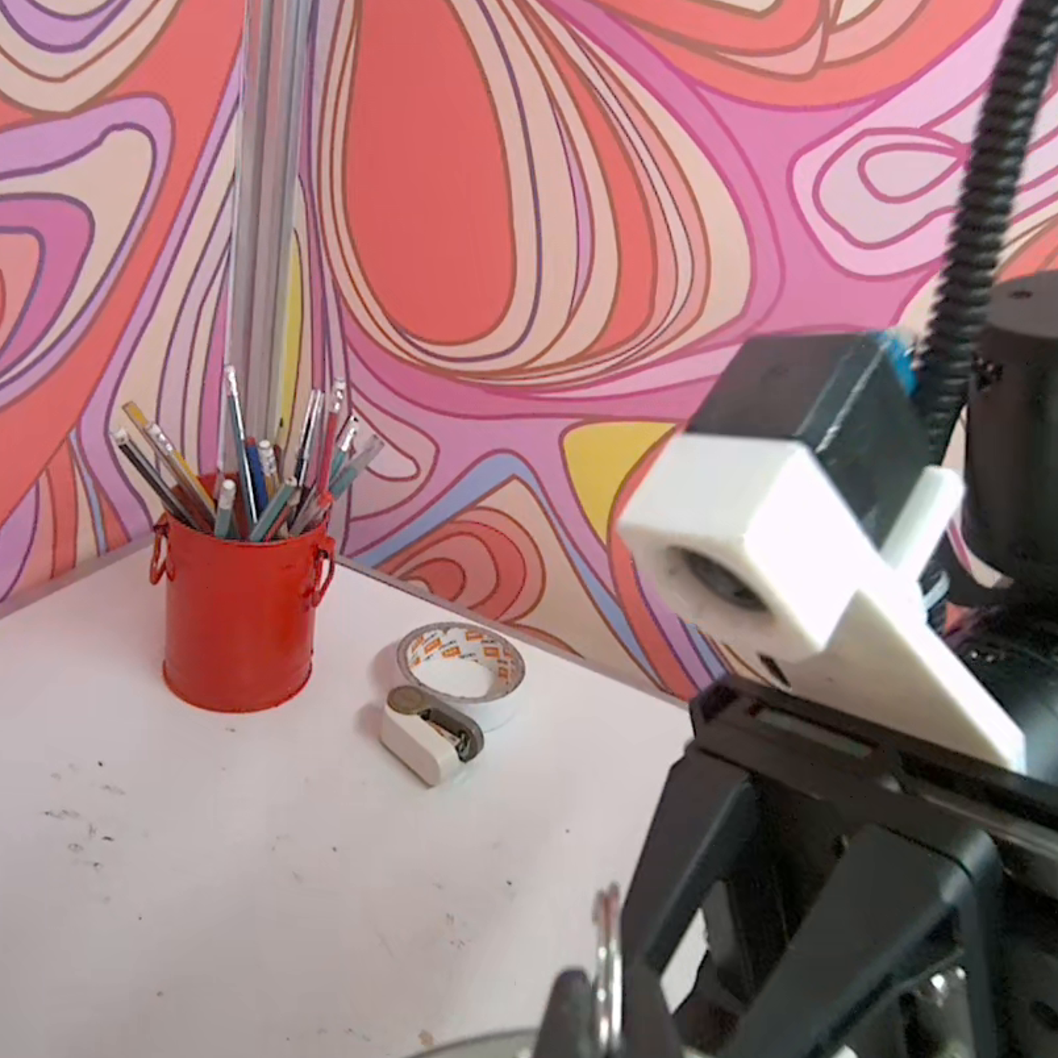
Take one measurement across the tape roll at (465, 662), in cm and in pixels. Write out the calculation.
Actual size ~ 9.0 cm
Edge pixels: (410, 632), (517, 697)
Size in the image = sqrt((517 - 410)**2 + (697 - 632)**2) = 125 px
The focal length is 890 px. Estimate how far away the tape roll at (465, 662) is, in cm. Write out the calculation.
Depth = focal length * actual size / size in the image = 890 * 9.0 / 125 = 64.1 cm
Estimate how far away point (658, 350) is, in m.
0.672
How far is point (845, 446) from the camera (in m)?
0.134
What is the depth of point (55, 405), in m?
0.625
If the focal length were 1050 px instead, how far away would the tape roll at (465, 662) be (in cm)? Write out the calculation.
Depth = focal length * actual size / size in the image = 1050 * 9.0 / 125 = 75.6 cm
